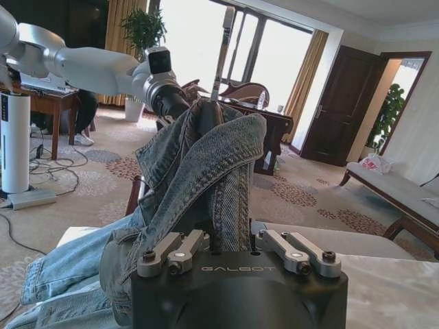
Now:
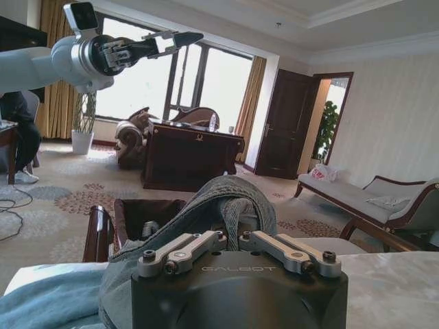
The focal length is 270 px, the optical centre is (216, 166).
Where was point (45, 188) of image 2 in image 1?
[99, 151]
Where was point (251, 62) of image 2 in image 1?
[311, 36]
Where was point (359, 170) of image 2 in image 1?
[419, 164]
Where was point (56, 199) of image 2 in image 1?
[107, 163]
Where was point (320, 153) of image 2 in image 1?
[376, 141]
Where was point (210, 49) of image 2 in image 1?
[268, 21]
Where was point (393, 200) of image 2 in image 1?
out of view
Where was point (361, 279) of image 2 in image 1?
[399, 287]
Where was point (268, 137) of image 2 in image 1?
[319, 119]
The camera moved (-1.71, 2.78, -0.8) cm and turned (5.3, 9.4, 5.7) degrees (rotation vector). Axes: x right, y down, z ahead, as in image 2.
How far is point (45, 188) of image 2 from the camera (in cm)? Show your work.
In image 1: (99, 151)
Lens distortion: small
Corrected for the turn = (99, 151) rotated by (-5.3, -9.4, -5.7) degrees = (42, 191)
Disparity in x = 42 - 45 = -3 px, too small to triangulate
Depth by eye ~ 266.0 cm
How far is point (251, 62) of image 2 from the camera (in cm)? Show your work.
In image 1: (311, 36)
Lens distortion: small
Corrected for the turn = (311, 36) rotated by (-5.3, -9.4, -5.7) degrees = (250, 64)
Disparity in y = 64 - 62 = 2 px, too small to triangulate
Depth by eye ~ 542.3 cm
